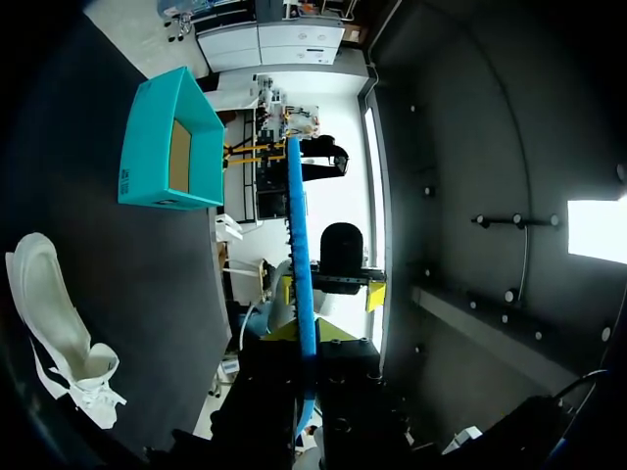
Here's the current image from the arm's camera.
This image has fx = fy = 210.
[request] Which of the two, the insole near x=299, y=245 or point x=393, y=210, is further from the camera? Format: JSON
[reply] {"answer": "point x=393, y=210"}
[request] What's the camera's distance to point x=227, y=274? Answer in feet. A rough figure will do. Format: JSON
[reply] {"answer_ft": 10}
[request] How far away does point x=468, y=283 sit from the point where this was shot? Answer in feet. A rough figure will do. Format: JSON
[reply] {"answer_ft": 7}
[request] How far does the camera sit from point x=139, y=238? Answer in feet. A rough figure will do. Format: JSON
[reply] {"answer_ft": 1}
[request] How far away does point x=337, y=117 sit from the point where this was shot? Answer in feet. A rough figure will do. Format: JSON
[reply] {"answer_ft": 10}
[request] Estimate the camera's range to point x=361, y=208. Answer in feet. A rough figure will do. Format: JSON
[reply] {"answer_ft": 11}
